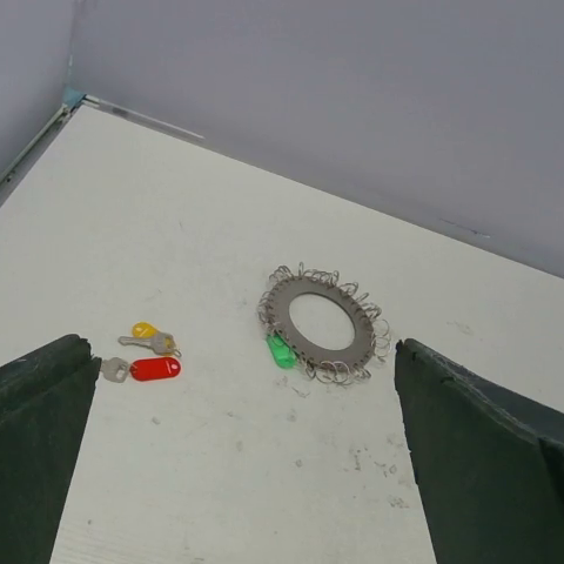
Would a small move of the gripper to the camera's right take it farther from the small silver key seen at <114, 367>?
yes
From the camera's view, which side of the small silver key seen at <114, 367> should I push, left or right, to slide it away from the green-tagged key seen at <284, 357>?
right
